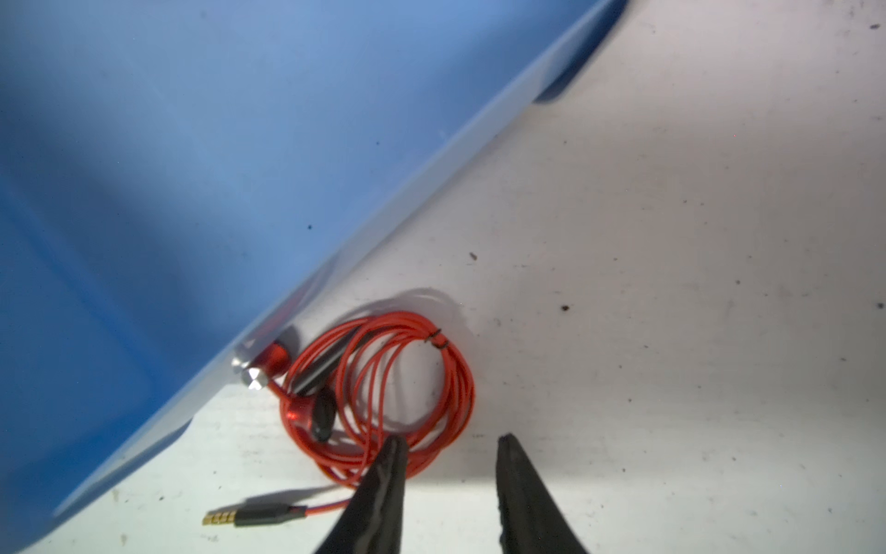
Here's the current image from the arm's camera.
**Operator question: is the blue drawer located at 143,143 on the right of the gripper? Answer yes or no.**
no

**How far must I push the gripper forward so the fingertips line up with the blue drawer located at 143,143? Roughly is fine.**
2 inches

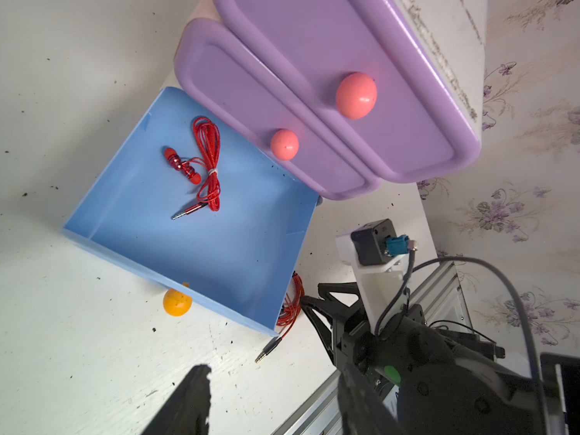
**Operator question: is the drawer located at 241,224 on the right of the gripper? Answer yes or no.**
no

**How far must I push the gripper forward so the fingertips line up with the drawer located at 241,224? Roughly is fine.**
9 inches

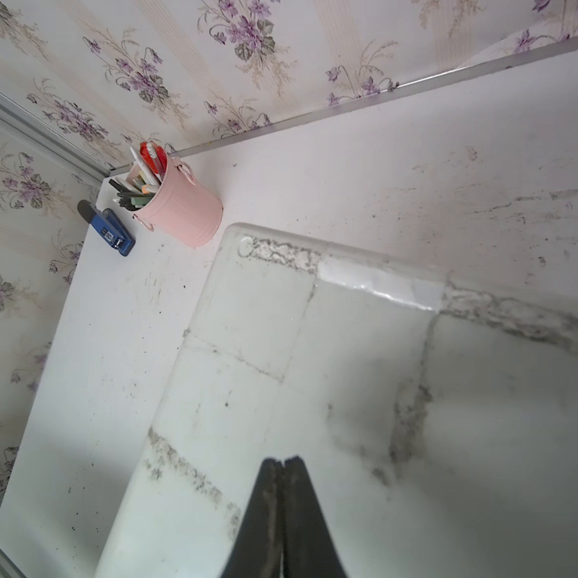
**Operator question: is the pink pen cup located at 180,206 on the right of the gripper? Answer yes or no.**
no

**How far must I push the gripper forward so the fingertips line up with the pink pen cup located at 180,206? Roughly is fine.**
16 inches

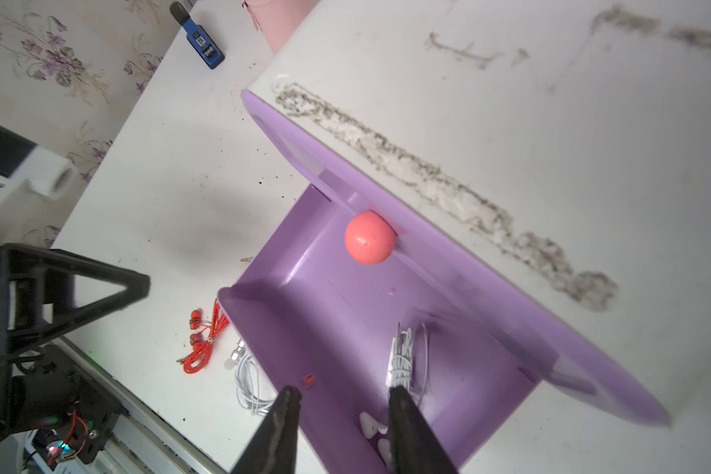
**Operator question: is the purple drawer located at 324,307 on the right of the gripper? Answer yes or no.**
no

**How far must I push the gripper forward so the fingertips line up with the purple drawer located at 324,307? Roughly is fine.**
6 inches

